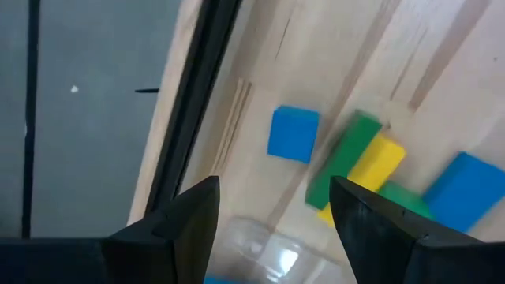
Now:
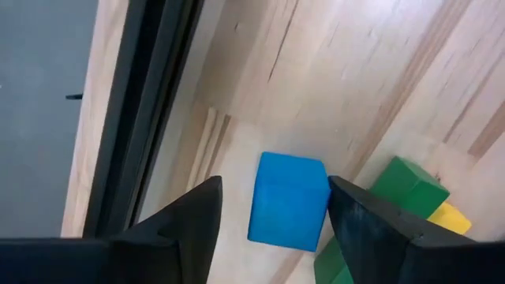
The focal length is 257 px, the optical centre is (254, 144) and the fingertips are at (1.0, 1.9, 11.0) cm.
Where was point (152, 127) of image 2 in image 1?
[200, 103]
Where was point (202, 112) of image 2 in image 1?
[234, 81]
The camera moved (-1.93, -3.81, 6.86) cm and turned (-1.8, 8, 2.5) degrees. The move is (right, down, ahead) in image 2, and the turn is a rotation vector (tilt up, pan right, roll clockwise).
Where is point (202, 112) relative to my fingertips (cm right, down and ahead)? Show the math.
Match in image 1: (234, 81)
Lens distortion: small
Without the rotation = (234, 81) rotated by (1.8, -8, -2.5) degrees = (194, 73)
Shift in y = 73 - 112 = -39 px
Pixels from centre = 73 - 144 = -71 px
Depth = (focal length * move down - pixels from centre * move ahead) / shift = (257 * (-3.81) - (-71) * 6.86) / (-39) = (-979.17 - (-487.06)) / (-39) = -492.11 / (-39) = 12.6 cm
Right of the camera = (x - centre x) * depth / focal length = (202 - 254) * 12.6 / 257 = -2.5 cm
Down from the camera = (y - centre y) * depth / focal length = (112 - 144) * 12.6 / 257 = -1.6 cm
Offset = (right, down, depth) - fingertips = (-2.5, -1.6, 12.6) - (1.0, 1.9, 11.0) = (-3.5, -3.5, 1.6) cm
Between the fingers? no
